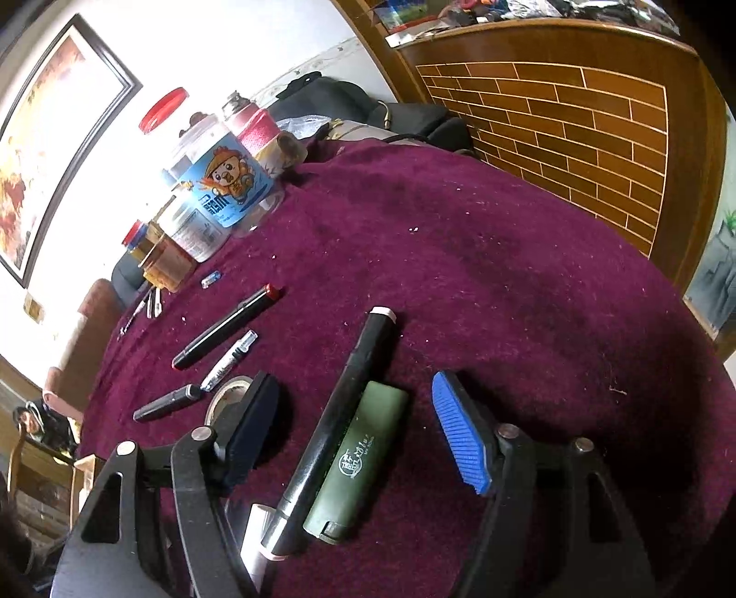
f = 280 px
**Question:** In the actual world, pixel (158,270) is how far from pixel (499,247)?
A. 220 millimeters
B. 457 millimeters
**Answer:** B. 457 millimeters

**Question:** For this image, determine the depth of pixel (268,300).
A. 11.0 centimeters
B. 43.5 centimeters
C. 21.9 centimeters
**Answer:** C. 21.9 centimeters

